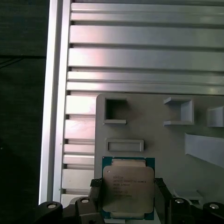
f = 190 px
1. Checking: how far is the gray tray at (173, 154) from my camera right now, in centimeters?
around 28.6 centimeters
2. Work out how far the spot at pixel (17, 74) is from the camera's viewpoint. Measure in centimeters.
around 120.4 centimeters
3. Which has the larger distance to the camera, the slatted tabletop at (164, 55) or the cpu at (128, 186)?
the slatted tabletop
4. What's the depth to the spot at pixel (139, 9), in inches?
around 12.3 inches
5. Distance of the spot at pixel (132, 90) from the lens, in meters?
around 0.303 meters
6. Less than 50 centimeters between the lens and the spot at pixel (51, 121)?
yep
